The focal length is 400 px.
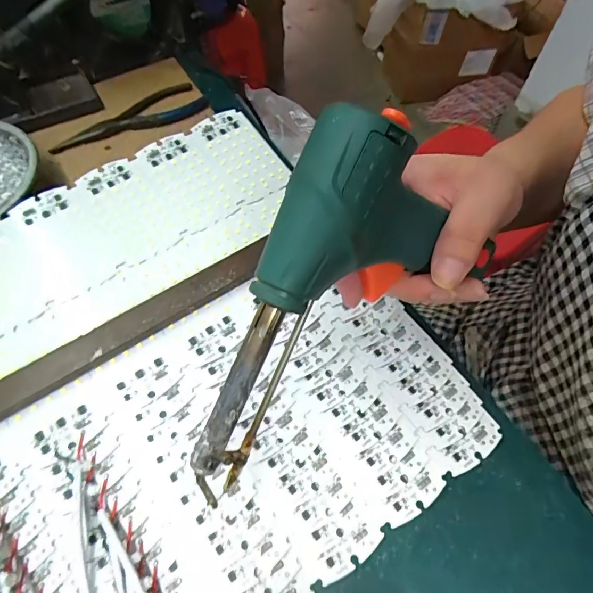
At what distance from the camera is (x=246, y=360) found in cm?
17.9

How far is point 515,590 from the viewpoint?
22.6 cm

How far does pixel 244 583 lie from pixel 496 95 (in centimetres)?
180.3

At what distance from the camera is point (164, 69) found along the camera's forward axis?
437mm

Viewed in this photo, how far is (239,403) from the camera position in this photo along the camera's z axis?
18.1 centimetres

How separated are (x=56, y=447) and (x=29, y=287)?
0.109 m

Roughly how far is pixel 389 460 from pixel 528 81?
1591 mm

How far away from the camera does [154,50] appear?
0.428 m

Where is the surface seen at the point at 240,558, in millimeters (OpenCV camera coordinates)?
(-31, 145, 224)

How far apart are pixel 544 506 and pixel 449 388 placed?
0.281ft

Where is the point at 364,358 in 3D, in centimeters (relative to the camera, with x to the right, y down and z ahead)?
(4.6, 4.2, 27.5)

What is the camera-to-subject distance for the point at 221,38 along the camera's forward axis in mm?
1009

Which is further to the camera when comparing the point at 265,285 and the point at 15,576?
the point at 15,576

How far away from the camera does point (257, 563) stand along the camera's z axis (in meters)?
0.224

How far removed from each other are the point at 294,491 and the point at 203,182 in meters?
0.230

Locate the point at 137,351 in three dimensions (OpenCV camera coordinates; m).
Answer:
(-0.102, 0.035, 0.257)

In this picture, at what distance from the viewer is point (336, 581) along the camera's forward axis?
0.226 meters

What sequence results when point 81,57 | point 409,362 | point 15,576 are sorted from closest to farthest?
point 15,576
point 409,362
point 81,57

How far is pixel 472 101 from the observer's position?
1.559 m

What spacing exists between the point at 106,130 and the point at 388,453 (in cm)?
37.6

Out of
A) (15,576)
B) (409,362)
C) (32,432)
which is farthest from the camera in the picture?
(409,362)

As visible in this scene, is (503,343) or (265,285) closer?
(265,285)
